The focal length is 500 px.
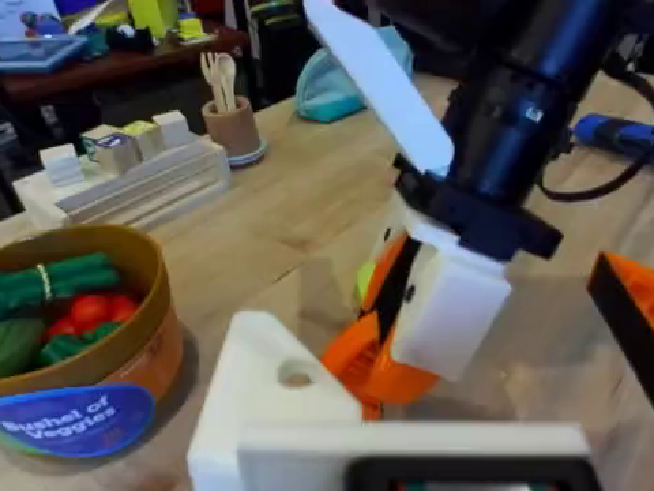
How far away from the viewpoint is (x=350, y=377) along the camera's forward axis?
282mm

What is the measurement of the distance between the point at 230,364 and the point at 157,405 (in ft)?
0.87

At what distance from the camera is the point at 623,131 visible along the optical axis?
0.57 m

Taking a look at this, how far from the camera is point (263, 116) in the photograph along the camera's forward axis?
756mm

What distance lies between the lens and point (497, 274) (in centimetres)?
22.1

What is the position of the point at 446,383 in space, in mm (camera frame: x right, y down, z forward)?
(85, 98, 345)

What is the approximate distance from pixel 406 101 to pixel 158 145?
1.324 ft

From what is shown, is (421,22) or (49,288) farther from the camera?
(49,288)

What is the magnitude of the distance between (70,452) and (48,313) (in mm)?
92

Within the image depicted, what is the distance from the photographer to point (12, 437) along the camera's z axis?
11.28 inches

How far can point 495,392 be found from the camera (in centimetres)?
33.5

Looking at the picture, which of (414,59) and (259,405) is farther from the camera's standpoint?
(414,59)

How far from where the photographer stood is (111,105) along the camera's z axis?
4.977ft

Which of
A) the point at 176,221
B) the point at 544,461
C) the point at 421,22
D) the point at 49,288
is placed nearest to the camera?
the point at 544,461

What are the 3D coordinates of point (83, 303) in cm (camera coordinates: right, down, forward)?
(-16.0, 3.8, 33.9)

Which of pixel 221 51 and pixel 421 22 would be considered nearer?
pixel 421 22

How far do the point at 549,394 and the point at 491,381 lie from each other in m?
0.04

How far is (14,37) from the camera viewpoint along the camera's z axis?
1552 millimetres

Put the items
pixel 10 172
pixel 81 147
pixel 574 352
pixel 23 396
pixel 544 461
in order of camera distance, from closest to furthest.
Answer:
pixel 544 461 < pixel 23 396 < pixel 574 352 < pixel 81 147 < pixel 10 172

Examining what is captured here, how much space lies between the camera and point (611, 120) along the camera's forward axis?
0.58m

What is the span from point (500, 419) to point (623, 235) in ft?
0.84

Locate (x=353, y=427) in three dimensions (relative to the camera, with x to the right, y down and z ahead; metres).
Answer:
(0.005, 0.032, 0.087)

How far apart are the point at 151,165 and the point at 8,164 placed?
254.9cm
